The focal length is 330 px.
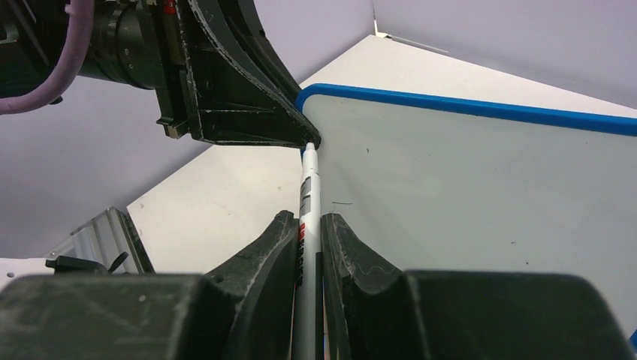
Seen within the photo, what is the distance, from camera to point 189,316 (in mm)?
30

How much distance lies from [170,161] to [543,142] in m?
0.678

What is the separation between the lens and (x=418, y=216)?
0.687 feet

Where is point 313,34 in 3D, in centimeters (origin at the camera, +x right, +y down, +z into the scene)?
(-0.6, -33.4, 74.5)

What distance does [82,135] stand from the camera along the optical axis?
0.561 metres

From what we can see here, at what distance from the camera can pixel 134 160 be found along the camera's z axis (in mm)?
638

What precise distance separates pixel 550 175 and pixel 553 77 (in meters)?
0.538

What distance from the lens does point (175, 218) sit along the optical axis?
593 millimetres

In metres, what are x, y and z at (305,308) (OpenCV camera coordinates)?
(-0.003, 0.038, 0.095)

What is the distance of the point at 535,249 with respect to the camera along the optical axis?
0.576 ft

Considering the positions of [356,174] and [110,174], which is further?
[110,174]

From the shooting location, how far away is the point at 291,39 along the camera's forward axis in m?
0.718

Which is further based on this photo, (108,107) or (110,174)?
(110,174)

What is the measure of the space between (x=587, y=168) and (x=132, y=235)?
657 millimetres

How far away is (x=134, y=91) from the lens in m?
0.578

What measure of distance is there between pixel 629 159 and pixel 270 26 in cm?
66.4
